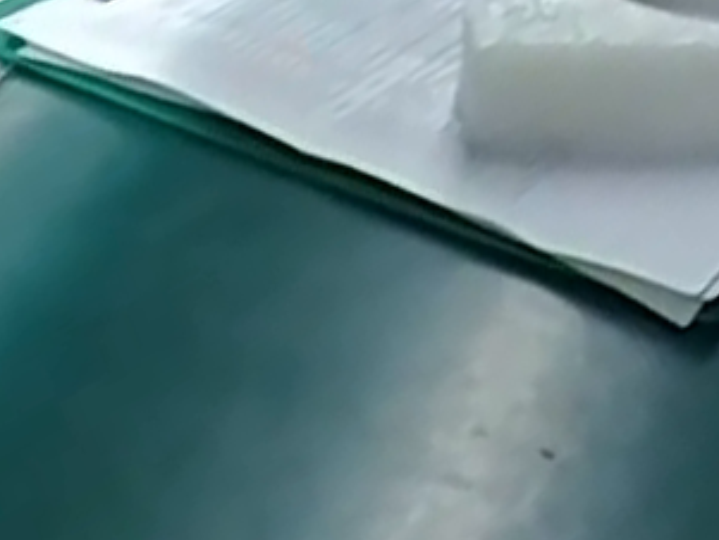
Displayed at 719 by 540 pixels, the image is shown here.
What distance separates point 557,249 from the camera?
560 mm

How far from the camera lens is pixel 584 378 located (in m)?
0.525

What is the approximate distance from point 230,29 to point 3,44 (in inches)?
3.46

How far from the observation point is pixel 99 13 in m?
0.670

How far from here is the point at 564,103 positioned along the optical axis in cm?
58.8

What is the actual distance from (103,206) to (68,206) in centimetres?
1.2

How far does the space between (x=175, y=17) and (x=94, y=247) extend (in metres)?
0.155

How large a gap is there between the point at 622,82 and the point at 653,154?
0.091 feet

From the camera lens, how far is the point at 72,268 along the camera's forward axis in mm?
543

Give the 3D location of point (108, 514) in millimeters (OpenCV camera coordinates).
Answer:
(-68, 66, 466)

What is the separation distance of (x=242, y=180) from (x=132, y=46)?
10.2cm

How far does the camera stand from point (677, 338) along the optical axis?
1.777 feet

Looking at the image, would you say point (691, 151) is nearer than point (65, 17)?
Yes

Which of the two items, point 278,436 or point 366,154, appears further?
point 366,154

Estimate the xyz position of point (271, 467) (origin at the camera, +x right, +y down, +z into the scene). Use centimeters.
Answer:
(-2.5, 5.5, 48.2)

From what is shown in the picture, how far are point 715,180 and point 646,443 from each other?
0.122 m

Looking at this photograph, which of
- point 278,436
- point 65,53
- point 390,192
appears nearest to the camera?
point 278,436

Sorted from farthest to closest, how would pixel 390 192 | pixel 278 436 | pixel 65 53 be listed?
pixel 65 53
pixel 390 192
pixel 278 436

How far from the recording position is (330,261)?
55.0 centimetres

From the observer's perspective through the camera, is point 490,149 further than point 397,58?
No

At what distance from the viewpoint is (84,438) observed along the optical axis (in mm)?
486

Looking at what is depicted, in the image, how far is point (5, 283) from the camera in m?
0.535

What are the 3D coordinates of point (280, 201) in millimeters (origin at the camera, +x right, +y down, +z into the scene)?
(-26, -23, 576)
